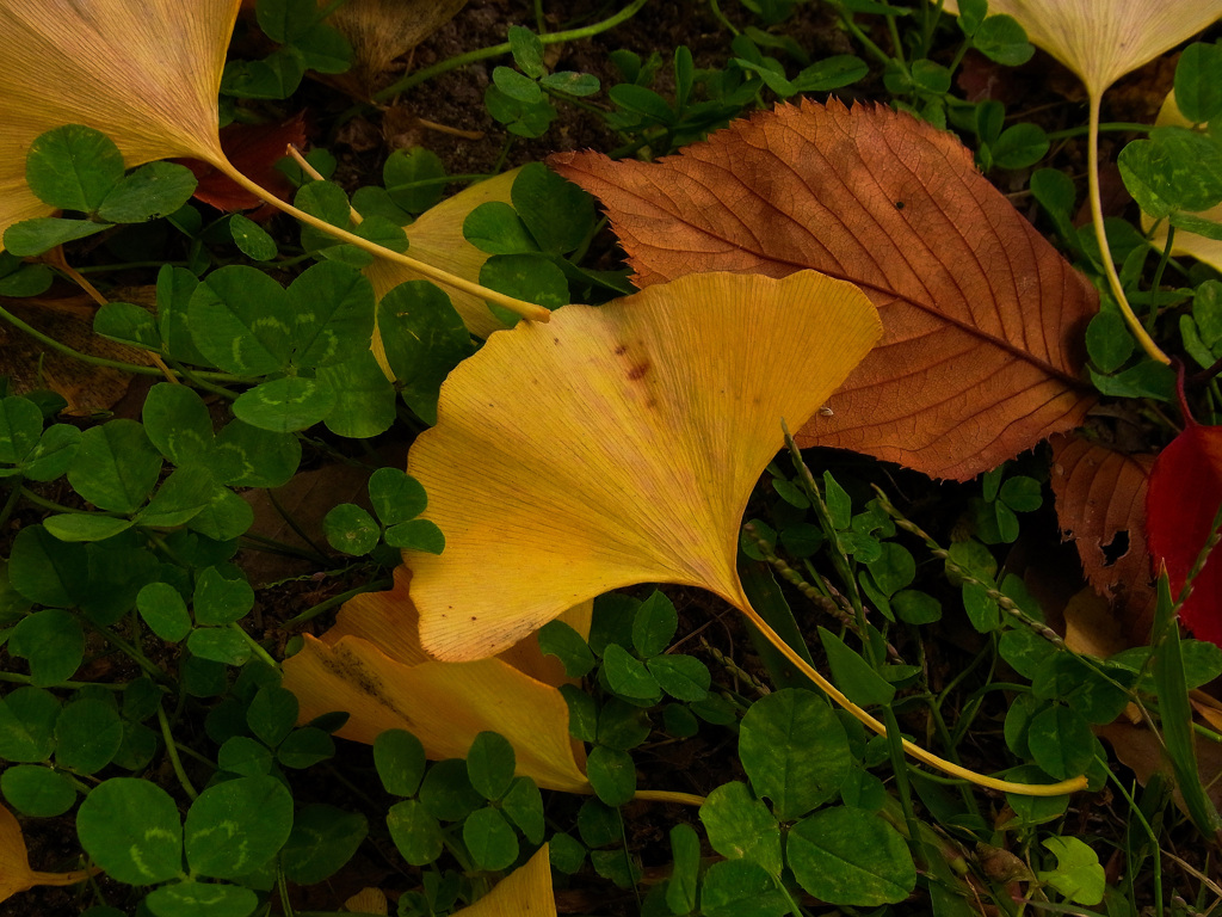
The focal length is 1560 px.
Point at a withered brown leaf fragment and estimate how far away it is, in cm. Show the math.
Pixel: (898, 251)
Opposite edges: (556, 155), (1087, 405)
Size in the image = √((1087 - 556)² + (405 - 155)²) = 587 px
Real size ≈ 8.0 cm
Distance = focal length × real size / size in the image = 1560 × 8.0 / 587 = 21.3 cm
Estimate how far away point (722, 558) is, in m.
0.192
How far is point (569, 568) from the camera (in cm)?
18.6
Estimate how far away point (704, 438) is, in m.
0.190
